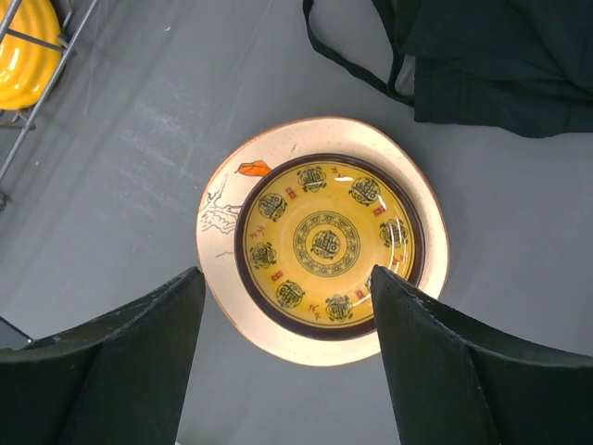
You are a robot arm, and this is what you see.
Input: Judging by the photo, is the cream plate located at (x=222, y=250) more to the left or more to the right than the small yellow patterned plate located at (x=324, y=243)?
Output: Left.
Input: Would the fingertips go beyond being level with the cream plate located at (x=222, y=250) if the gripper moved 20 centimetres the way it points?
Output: Yes.
